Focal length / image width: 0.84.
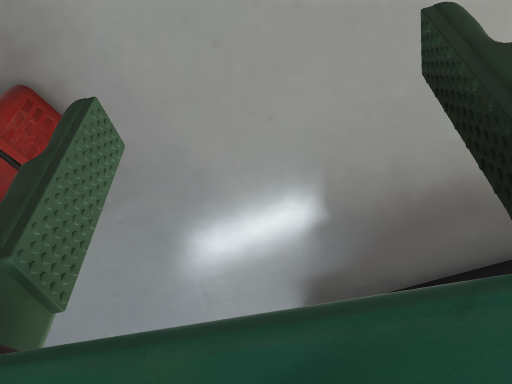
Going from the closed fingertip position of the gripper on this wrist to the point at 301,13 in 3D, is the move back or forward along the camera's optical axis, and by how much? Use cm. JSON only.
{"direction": "forward", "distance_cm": 66.3}

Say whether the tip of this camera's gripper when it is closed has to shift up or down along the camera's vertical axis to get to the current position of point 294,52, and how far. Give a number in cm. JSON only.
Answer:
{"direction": "up", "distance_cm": 24.2}

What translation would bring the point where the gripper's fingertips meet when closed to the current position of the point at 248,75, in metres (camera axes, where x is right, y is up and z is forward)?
(-0.016, 0.205, 0.747)

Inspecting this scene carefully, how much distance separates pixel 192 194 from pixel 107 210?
23.9 cm

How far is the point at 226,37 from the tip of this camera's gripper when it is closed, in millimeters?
744

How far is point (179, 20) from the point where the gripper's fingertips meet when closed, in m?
0.74

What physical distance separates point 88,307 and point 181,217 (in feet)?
1.85

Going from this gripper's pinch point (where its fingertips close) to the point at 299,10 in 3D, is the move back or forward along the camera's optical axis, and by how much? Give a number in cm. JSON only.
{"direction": "forward", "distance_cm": 66.0}

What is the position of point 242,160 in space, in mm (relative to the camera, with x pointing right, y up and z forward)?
(-33, 76, 1038)

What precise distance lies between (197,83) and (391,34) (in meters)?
0.40

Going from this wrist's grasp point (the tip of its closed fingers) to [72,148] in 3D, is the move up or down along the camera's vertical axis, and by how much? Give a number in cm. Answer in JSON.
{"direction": "down", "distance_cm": 2.3}

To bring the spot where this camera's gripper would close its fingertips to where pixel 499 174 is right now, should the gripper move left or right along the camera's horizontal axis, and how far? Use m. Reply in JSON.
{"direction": "right", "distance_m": 0.051}

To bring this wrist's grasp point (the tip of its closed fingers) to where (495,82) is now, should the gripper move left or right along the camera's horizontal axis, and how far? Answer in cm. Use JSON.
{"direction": "right", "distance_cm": 5.1}

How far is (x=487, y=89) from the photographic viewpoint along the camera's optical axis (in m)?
0.09

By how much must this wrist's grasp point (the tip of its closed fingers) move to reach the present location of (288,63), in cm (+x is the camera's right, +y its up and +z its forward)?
(6.6, 22.5, 73.0)

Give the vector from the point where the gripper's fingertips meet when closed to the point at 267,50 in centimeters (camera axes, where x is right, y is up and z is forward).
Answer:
(2.3, 24.5, 71.1)

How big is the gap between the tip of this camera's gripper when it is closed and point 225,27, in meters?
0.74

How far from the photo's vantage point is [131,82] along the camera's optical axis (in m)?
0.90

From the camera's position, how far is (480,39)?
0.10m

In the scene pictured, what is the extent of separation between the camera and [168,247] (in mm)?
1251
